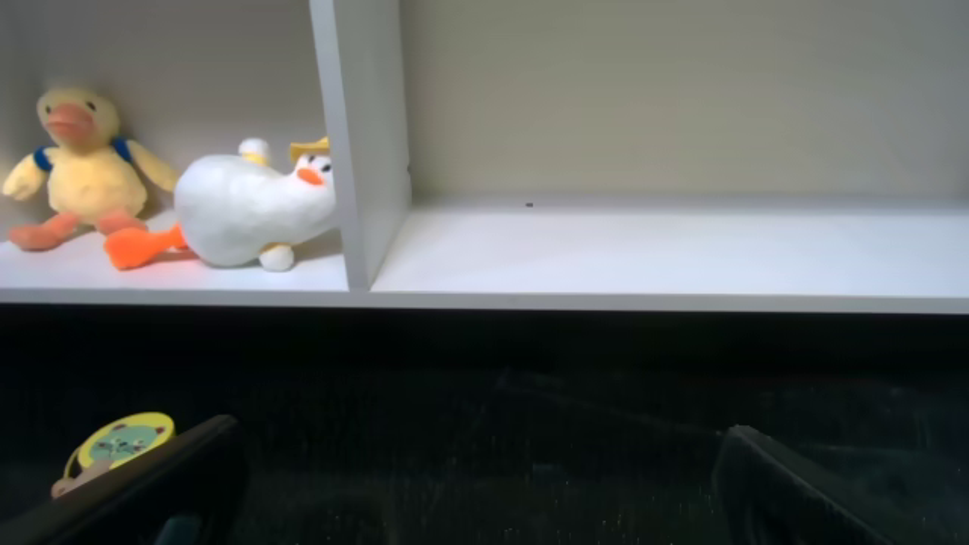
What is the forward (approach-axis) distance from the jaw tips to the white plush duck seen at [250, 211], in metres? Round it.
0.23 metres
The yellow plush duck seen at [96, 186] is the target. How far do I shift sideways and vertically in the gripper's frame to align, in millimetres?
Left by 313 millimetres; down by 48 millimetres
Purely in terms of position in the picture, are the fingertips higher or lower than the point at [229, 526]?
Higher
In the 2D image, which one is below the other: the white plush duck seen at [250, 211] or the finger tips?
The finger tips
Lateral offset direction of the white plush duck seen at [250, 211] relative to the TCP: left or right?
Left
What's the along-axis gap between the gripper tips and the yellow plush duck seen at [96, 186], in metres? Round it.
0.30 metres
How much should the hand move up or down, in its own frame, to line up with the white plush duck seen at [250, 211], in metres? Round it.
Down by 0.04 metres
